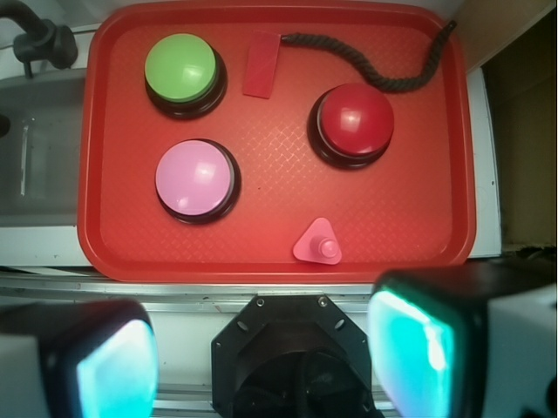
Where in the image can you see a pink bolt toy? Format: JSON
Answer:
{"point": [320, 243]}
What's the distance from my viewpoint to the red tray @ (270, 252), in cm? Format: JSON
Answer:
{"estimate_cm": 29}
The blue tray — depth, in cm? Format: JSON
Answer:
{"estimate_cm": null}
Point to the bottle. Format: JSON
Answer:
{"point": null}
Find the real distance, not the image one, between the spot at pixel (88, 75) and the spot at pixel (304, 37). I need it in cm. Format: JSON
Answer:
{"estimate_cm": 23}
